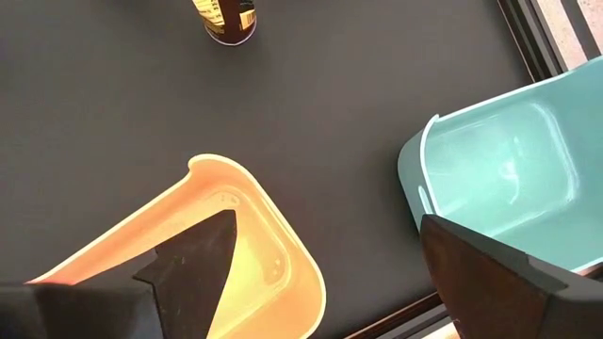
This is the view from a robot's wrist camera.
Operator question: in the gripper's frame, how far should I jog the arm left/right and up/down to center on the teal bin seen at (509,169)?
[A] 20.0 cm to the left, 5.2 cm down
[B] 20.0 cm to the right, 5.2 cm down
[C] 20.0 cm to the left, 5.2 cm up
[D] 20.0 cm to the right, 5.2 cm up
[B] 20.0 cm to the right, 5.2 cm down
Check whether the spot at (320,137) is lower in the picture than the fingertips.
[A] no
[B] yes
[A] no
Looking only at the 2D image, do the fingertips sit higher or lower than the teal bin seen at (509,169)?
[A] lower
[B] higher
[A] lower
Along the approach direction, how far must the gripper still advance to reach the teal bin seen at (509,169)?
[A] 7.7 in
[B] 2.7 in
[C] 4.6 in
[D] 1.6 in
[A] 7.7 in
